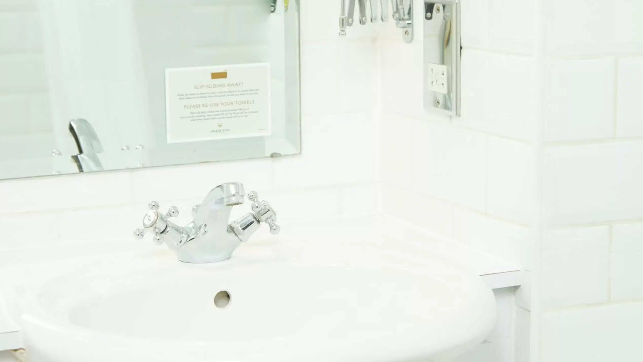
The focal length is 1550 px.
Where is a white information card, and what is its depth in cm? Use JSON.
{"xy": [217, 102], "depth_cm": 206.1}
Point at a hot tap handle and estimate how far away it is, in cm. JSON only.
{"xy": [263, 212], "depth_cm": 189.9}
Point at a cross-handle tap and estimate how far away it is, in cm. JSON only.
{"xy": [210, 226], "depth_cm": 189.5}
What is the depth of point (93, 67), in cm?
199.5
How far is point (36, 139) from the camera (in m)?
1.984
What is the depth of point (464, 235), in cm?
197.1
